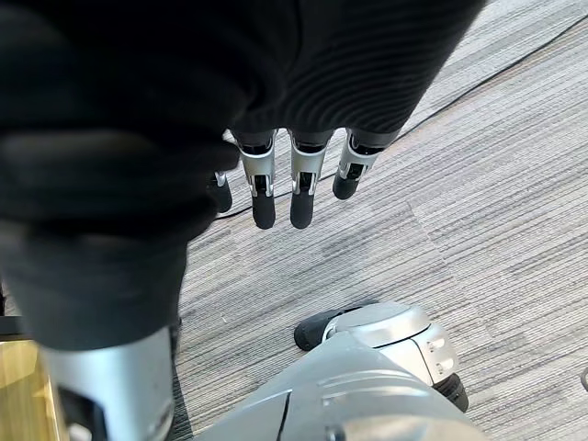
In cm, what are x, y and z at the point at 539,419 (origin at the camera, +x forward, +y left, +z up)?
(41.2, -38.7, -28.9)

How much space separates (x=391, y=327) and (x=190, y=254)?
1.672 ft

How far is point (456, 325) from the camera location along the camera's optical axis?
0.471 metres

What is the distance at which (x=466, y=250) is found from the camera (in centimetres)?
49.2

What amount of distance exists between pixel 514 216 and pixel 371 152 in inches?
19.69

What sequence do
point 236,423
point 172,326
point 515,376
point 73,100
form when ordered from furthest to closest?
point 515,376
point 236,423
point 172,326
point 73,100

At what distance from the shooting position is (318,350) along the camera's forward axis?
7.34 inches

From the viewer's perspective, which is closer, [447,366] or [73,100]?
[73,100]

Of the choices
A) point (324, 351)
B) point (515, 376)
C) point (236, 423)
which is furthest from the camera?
point (515, 376)

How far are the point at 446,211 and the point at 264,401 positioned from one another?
0.518m

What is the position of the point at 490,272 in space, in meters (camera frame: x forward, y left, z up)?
(0.475, -0.349, -0.071)

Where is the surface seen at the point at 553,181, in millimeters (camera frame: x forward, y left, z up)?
(477, -464, 86)

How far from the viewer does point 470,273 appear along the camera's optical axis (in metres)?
0.482

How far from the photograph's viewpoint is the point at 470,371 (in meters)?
0.452

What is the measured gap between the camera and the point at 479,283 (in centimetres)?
47.6

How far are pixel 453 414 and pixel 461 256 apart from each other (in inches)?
18.62

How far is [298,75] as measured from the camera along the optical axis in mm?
62

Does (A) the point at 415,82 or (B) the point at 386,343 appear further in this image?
(B) the point at 386,343

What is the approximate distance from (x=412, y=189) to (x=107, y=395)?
0.573 meters

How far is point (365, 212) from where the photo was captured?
0.556 meters

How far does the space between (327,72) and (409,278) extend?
50.9cm

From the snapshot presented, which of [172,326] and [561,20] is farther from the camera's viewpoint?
[561,20]

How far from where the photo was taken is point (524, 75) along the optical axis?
1.731 feet
